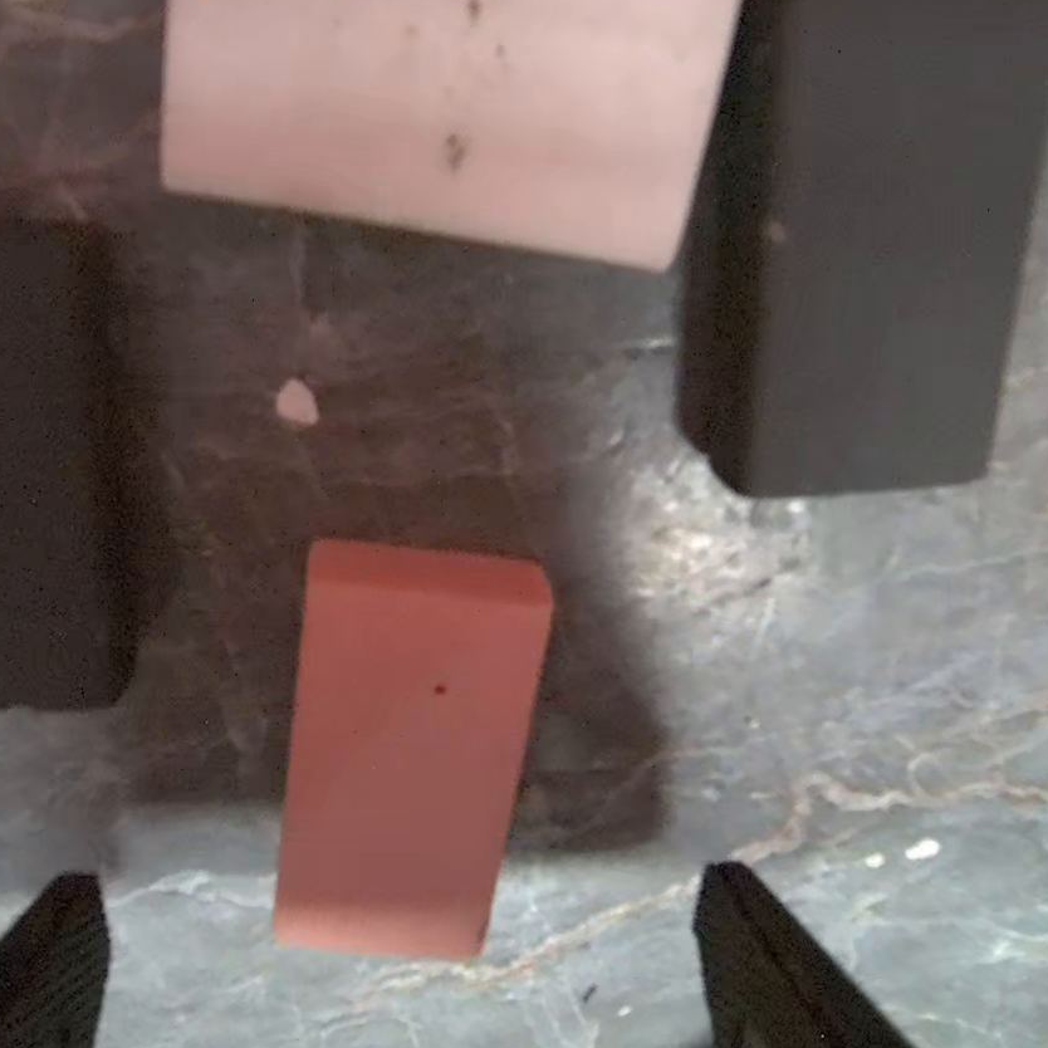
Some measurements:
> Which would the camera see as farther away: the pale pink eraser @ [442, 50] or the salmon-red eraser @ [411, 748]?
the salmon-red eraser
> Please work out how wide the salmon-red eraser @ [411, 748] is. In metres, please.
0.025 m
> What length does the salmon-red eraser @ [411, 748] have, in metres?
0.046 m
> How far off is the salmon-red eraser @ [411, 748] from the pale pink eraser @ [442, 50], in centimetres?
6.3 cm
